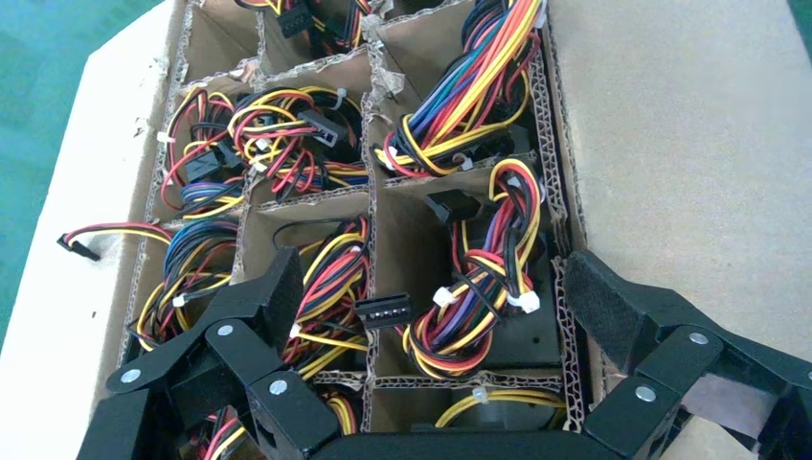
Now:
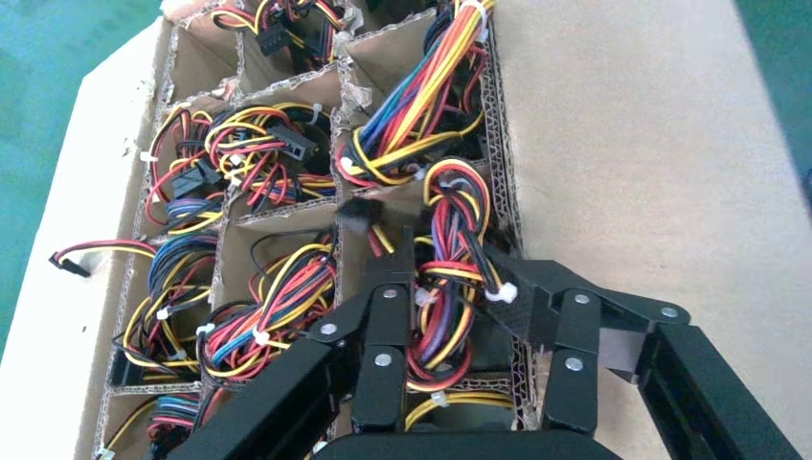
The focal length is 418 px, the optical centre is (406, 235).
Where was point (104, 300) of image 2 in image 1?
[115, 285]
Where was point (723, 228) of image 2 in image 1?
[789, 227]
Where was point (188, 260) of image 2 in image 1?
[205, 246]
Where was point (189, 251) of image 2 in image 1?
[207, 237]
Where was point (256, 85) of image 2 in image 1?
[276, 67]
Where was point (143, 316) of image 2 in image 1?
[157, 303]
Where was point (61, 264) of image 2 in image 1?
[71, 246]
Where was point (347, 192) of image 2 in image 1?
[380, 181]
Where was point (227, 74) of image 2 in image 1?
[244, 55]
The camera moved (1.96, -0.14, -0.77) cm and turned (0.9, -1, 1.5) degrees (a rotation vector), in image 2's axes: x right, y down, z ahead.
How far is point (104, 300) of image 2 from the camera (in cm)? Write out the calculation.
In image 1: (115, 285)
Lens distortion: small
Without the rotation = (115, 285) rotated by (-0.9, 1, -1.5) degrees = (127, 298)
Disparity in x = 127 - 104 = 23 px
Pixels from centre = 127 - 406 = -279 px
Depth = (focal length * move right - pixels from centre * move ahead) / disparity = (418 * 1.96 - (-279) * (-0.77)) / 23 = (819.28 - 214.83) / 23 = 604.45 / 23 = 26.3 cm
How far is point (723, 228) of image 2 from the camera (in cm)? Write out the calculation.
In image 1: (789, 227)
Lens distortion: small
Without the rotation = (789, 227) rotated by (-0.9, 1, -1.5) degrees = (802, 223)
Disparity in x = 802 - 723 = 79 px
Pixels from centre = 802 - 406 = 396 px
Depth = (focal length * move right - pixels from centre * move ahead) / disparity = (418 * 1.96 - 396 * (-0.77)) / 79 = (819.28 - (-304.92)) / 79 = 1124.2 / 79 = 14.2 cm
